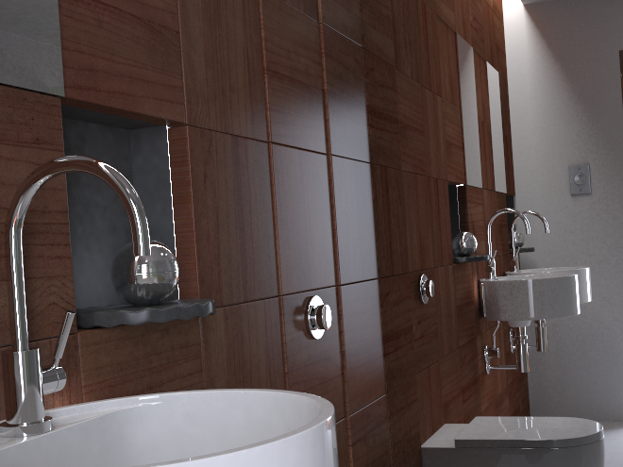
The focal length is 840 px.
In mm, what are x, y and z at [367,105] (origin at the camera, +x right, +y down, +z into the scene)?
(155, -354, 2310)

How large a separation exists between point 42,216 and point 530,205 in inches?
53.9

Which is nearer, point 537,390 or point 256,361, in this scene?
point 256,361

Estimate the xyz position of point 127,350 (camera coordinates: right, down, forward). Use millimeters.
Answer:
(-269, 172, 1253)

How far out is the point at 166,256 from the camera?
49.8 inches

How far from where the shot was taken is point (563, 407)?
2.10 metres

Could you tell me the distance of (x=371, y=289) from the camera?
223 cm

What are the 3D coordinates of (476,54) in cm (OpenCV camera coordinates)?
(43, -47, 219)

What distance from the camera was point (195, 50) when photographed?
150 centimetres

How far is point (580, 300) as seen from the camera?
208 cm

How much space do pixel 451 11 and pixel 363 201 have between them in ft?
1.82

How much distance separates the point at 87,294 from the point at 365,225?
3.30ft

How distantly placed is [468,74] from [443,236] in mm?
434

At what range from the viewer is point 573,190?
2089 mm

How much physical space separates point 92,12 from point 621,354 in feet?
4.90

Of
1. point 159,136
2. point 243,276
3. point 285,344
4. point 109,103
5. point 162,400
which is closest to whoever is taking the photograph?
point 162,400

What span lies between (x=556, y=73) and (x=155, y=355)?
1.31 metres

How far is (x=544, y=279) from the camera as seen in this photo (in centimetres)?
212

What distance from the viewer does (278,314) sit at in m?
1.73

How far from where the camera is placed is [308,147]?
6.30 feet

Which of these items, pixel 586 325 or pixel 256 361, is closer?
pixel 256 361

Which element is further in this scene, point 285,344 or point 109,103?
point 285,344

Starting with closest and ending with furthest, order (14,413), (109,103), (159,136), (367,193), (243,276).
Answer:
(14,413) < (109,103) < (159,136) < (243,276) < (367,193)
